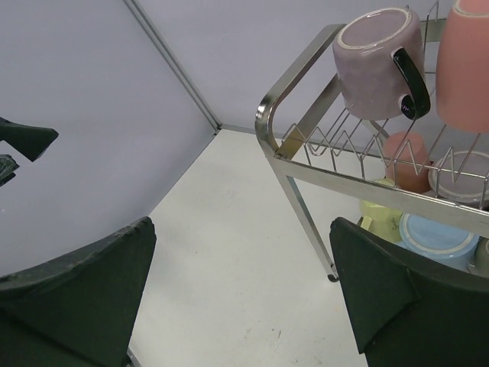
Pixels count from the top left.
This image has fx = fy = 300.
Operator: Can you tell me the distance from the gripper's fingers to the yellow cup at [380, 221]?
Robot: 41.2 centimeters.
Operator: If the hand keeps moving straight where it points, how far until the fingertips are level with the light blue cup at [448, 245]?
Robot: 11.9 centimeters.
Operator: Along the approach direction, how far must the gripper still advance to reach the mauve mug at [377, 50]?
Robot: 19.6 centimeters.
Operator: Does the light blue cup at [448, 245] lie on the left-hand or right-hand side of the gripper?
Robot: Right.
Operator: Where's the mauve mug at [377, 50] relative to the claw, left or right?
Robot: Right.
